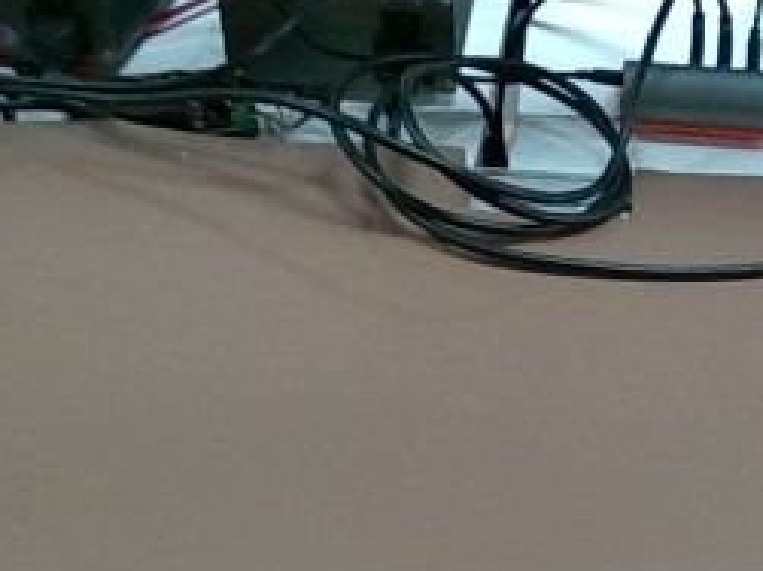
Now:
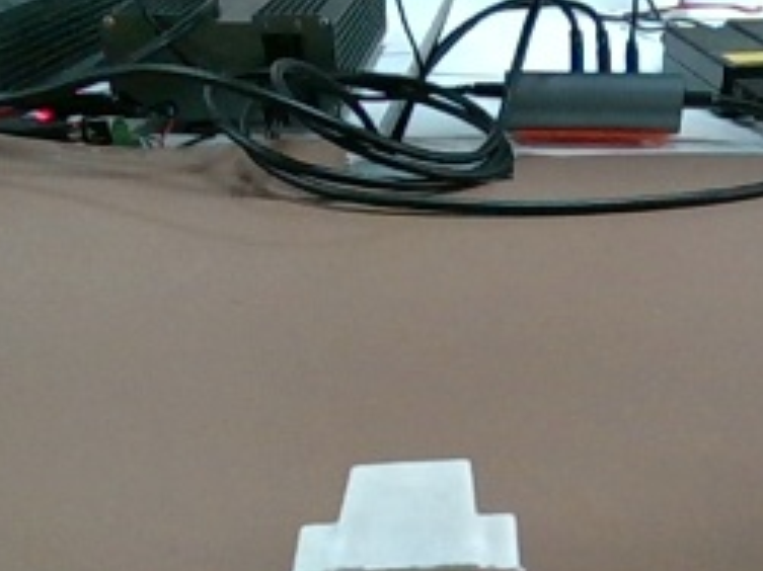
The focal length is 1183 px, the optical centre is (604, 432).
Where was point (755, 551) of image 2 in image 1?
out of view
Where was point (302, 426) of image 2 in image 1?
out of view
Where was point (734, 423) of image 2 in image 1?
out of view
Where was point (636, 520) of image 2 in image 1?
out of view
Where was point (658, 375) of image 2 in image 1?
out of view
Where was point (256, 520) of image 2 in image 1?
out of view
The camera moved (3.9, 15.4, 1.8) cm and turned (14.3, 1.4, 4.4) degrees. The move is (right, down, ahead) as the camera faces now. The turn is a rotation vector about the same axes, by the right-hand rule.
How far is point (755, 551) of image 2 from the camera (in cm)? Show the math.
Same point in image 1: out of view, so can't triangulate
Estimated depth ~ 29.2 cm
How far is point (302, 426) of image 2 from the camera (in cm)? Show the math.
Same point in image 1: out of view, so can't triangulate
Estimated depth ~ 34.1 cm
